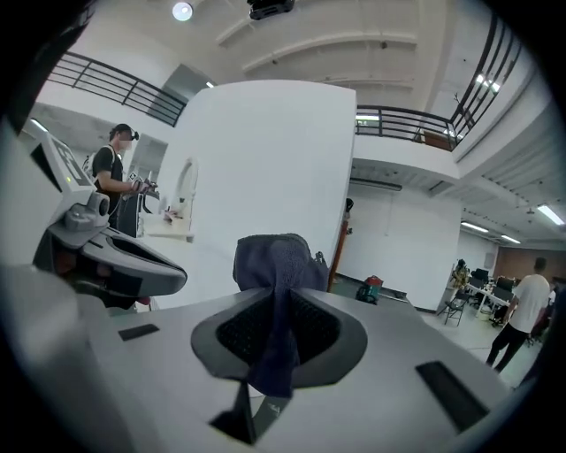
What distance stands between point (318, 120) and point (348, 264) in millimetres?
3151

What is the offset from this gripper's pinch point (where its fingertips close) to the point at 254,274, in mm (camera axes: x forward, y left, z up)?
(8, 19, 8)

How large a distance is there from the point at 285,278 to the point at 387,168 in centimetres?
285.2

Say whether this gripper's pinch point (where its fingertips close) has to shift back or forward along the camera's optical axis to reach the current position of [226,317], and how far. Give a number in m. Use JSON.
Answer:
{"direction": "back", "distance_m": 0.047}

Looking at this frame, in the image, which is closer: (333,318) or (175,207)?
(333,318)

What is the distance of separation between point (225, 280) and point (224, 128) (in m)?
1.43

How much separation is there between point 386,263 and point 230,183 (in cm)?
344.2

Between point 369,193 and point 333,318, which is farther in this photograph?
point 369,193

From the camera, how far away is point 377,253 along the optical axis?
106.80 inches

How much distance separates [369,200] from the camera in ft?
9.44

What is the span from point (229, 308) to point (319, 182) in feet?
2.31

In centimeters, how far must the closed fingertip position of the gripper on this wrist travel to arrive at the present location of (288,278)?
1.5

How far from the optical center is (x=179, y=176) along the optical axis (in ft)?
4.75

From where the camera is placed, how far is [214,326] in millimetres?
50

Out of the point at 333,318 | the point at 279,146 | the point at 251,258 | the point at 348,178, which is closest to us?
the point at 333,318

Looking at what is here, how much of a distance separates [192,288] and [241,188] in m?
0.72

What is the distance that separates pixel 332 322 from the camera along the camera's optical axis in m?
0.06

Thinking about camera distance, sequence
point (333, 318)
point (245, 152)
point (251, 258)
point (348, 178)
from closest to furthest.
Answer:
1. point (333, 318)
2. point (251, 258)
3. point (348, 178)
4. point (245, 152)

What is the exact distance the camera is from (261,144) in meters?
0.88

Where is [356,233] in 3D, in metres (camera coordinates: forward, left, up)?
(2.990, -1.776, -0.195)

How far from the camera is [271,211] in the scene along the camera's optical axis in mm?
796

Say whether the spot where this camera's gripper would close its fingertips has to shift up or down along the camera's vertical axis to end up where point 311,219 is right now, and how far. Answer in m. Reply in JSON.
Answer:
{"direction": "up", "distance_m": 0.080}

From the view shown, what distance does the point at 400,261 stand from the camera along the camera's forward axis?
2421mm

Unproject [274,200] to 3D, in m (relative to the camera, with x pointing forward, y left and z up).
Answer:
(0.793, 0.053, 0.149)

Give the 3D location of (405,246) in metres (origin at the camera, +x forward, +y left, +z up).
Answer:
(2.395, -2.777, -0.485)

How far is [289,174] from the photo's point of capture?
2.490 feet

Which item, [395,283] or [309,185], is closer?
[309,185]
